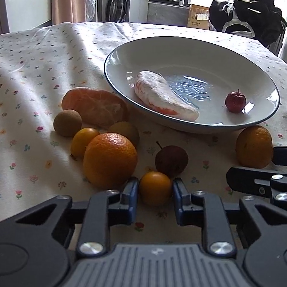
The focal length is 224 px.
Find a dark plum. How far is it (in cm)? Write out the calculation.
Location: (170, 160)
Endpoints: (157, 153), (185, 167)
Size in the image = √((185 - 157)² + (167 - 153)²) = 31 px
Actual size ≈ 2.5 cm
Depth = focal length · actual size / size in the image = 224 · 2.5 / 31 = 18.1 cm
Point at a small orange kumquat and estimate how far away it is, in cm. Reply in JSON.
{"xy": [155, 188], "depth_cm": 14.6}
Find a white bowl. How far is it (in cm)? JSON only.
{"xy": [263, 80], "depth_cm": 26.2}
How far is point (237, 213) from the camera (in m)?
0.09
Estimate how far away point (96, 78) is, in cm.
26.6
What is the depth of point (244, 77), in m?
0.28
